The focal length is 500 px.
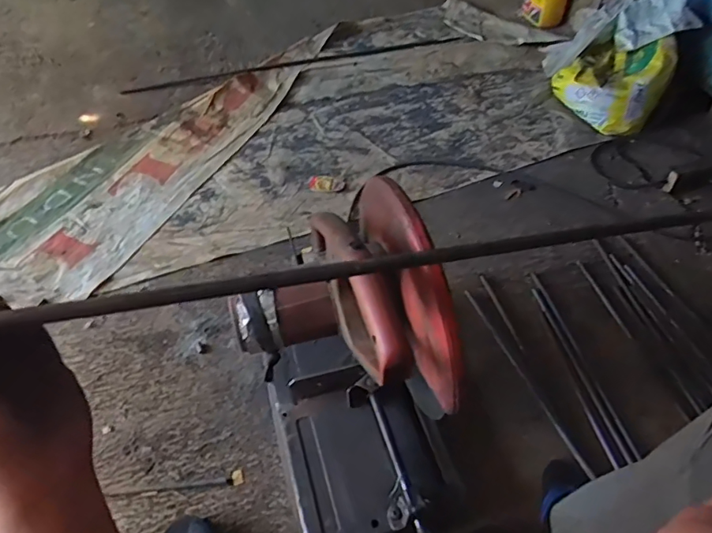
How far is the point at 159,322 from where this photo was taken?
3.508ft

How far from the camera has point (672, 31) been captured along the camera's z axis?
1.43 meters

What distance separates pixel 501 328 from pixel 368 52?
1.25m

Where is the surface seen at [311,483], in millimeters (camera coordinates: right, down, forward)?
(-69, 339, 780)

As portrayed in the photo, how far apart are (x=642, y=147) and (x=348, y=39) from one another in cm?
109.3

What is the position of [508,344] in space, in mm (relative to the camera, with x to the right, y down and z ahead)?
(302, 155, 991)

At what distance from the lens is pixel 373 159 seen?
1.42m

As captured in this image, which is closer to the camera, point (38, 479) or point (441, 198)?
point (38, 479)

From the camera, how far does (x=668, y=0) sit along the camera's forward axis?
139.9cm

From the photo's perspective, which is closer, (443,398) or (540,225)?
(443,398)

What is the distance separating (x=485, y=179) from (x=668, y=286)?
1.644 feet

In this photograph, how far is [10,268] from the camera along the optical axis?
1.17 meters

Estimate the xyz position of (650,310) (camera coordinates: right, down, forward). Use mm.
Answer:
(603, 90, 1028)

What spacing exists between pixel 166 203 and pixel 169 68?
2.413 feet

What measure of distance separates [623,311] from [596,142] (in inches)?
23.88

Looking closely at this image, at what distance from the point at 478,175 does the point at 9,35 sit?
174.3 centimetres

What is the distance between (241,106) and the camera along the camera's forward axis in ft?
5.33

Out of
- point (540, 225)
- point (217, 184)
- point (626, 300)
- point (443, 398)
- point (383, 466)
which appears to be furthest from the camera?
point (217, 184)

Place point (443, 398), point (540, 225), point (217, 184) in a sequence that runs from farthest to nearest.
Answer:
point (217, 184) > point (540, 225) > point (443, 398)

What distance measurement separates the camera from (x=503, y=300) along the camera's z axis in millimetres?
1062

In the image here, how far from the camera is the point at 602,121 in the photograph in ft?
4.75

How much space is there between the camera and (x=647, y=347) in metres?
0.98

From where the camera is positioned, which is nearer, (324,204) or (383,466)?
(383,466)
